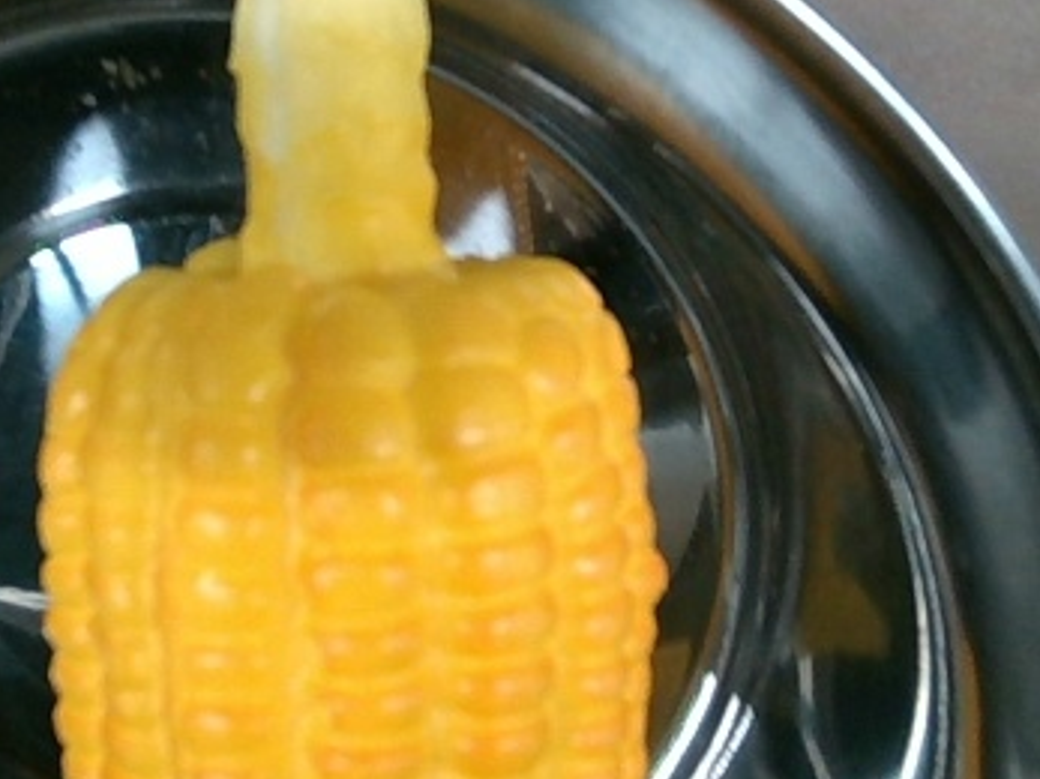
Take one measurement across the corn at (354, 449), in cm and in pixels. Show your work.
Actual size ≈ 4.6 cm
Endpoints: (42, 475), (637, 427)
Size in the image = √((637 − 42)² + (475 − 427)²) = 597 px
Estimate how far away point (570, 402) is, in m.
0.087
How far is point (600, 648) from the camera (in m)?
0.088
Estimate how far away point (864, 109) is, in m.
0.125
